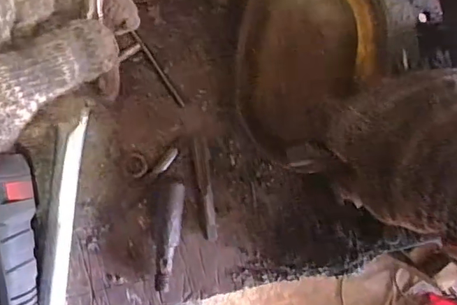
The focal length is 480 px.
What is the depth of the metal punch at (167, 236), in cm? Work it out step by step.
Edge pixels: (172, 179), (160, 292)
Physical size ≈ 10.9 cm
Size in pixels = √((172 - 160)² + (292 - 179)²) = 114 px
Depth = focal length · physical size / size in pixels = 480 · 10.9 / 114 = 45.9 cm
